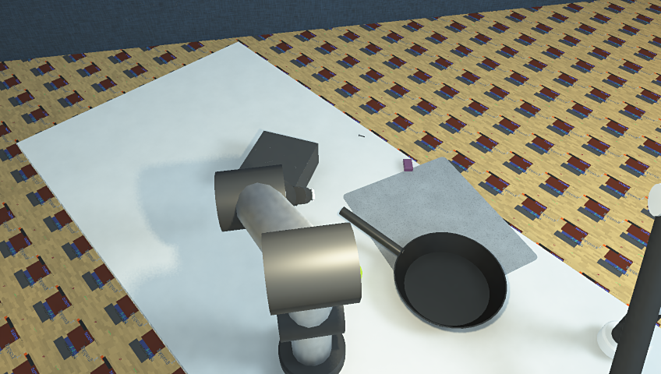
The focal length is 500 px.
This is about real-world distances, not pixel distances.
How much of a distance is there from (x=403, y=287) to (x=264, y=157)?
47.7 centimetres

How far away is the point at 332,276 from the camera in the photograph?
22.83 inches

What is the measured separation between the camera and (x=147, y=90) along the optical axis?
62.83 inches

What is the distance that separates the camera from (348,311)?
1.076 meters

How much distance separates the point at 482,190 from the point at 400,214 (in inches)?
49.59

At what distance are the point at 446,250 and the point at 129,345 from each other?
51.79 inches

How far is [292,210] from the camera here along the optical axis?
702mm

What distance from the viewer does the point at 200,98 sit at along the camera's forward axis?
156.8cm

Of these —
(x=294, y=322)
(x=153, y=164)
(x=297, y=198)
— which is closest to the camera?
(x=294, y=322)

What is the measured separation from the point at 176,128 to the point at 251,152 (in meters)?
0.313

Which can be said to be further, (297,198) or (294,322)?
(297,198)

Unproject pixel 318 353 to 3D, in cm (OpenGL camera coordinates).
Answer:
(-2.2, -30.6, -92.5)

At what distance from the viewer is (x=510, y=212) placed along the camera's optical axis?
229.5cm

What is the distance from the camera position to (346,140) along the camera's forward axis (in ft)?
4.713

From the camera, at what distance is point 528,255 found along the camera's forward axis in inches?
46.06

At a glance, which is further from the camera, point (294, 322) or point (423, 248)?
point (423, 248)

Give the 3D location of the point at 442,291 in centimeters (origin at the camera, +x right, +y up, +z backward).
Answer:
(24.5, -23.0, -110.1)

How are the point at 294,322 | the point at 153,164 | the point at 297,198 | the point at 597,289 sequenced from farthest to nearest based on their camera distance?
the point at 153,164, the point at 597,289, the point at 297,198, the point at 294,322

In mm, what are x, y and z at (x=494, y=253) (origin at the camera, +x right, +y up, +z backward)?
(383, -156, -1173)

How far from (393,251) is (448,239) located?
0.137 m

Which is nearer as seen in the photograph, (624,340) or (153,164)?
(624,340)

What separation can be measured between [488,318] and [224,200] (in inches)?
23.29

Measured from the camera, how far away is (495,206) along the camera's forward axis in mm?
2320
